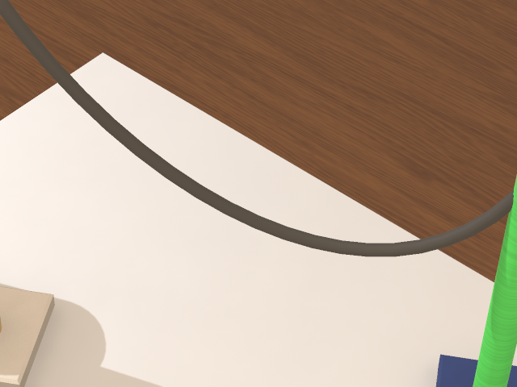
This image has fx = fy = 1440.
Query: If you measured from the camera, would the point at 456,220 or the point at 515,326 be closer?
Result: point at 515,326
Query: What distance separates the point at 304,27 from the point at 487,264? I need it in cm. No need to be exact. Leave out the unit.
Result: 57
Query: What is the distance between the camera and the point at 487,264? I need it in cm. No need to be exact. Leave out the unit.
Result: 198
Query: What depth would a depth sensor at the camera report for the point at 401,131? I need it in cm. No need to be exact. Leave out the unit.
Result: 217
